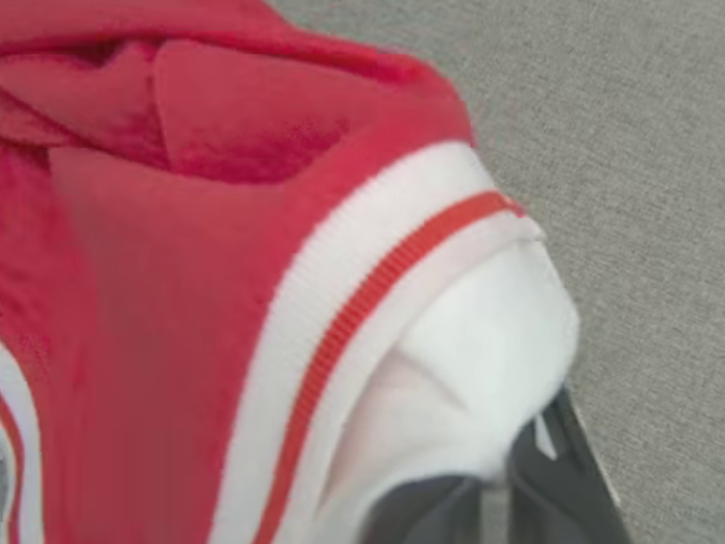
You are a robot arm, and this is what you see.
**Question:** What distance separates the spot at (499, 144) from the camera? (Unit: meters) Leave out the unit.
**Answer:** 0.239

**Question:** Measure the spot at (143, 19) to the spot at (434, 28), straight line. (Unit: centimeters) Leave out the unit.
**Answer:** 10.8

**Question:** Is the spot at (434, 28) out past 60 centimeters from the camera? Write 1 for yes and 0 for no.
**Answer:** 0

